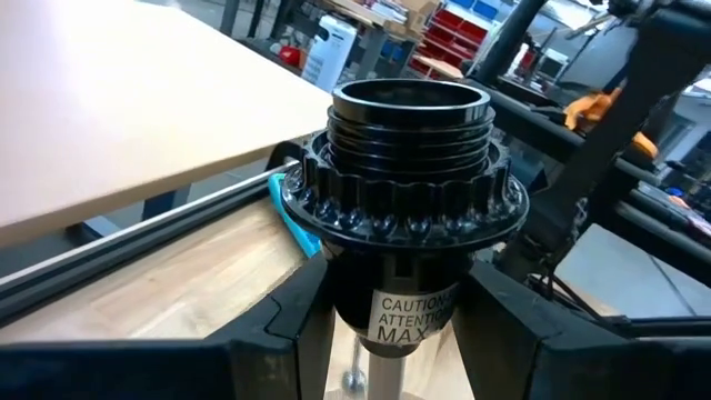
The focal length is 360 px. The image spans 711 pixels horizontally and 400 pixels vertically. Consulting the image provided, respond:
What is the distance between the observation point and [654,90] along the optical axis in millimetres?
373

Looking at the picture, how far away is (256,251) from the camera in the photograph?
0.41 meters

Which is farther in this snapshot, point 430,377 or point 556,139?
point 556,139

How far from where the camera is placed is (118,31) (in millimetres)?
770

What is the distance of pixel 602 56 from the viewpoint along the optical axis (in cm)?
92.2

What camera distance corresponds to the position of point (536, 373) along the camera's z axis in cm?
6.3

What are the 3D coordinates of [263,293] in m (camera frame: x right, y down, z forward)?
(-0.095, 0.091, 0.360)

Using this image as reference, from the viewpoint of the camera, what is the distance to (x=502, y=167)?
79 mm

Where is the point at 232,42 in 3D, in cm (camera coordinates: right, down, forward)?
(-38.3, -48.7, 108.8)

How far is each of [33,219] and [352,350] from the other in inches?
12.21

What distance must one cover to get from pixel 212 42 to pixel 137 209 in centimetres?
76.1

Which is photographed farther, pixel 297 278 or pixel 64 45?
pixel 64 45

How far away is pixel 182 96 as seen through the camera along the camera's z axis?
2.103 ft

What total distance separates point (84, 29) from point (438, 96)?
87.9 cm

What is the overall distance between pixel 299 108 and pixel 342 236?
32.48 inches

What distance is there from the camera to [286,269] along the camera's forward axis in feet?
1.32

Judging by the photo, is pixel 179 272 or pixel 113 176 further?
pixel 113 176

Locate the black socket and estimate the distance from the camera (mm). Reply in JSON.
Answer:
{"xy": [411, 145], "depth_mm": 72}
